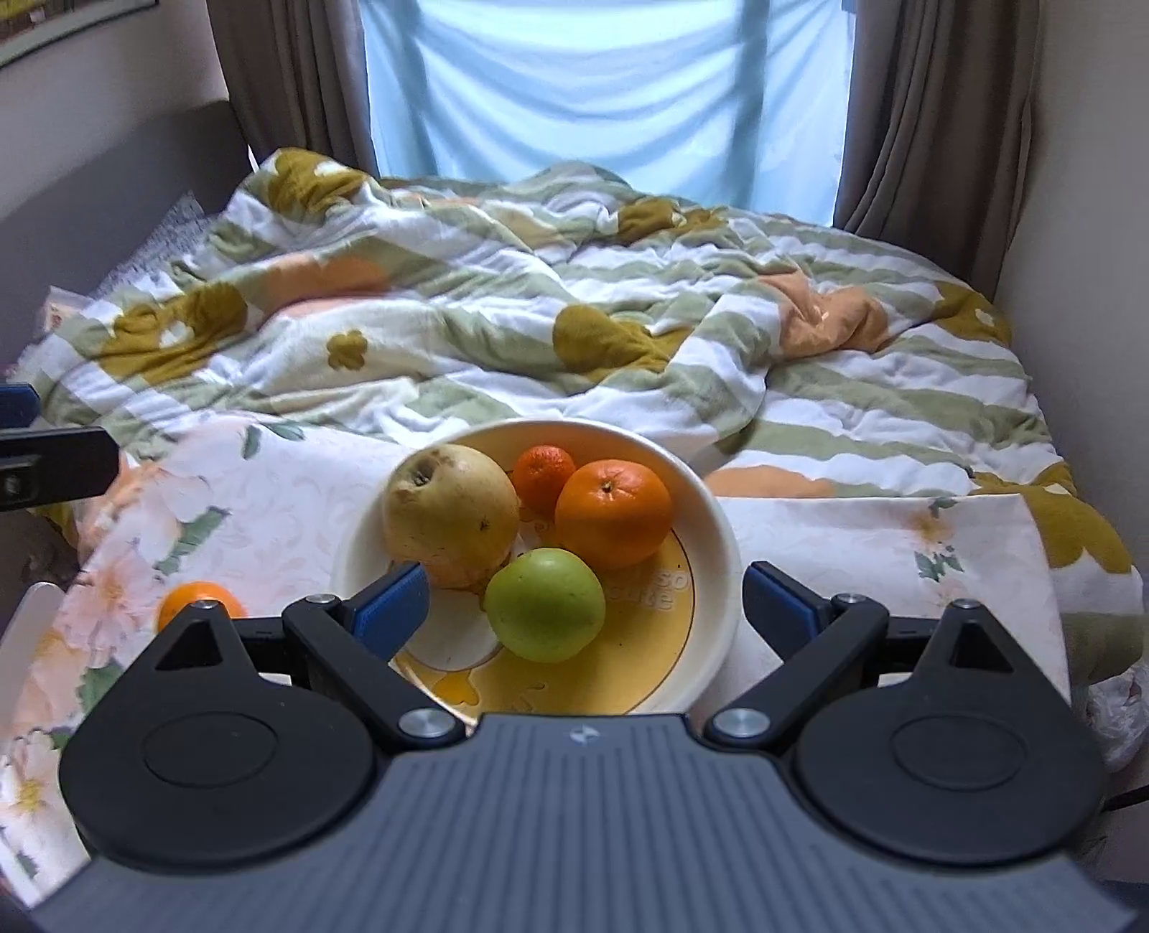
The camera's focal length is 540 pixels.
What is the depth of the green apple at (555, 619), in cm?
23.2
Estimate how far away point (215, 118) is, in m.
1.071
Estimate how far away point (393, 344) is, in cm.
69.5
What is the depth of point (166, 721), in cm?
4.5
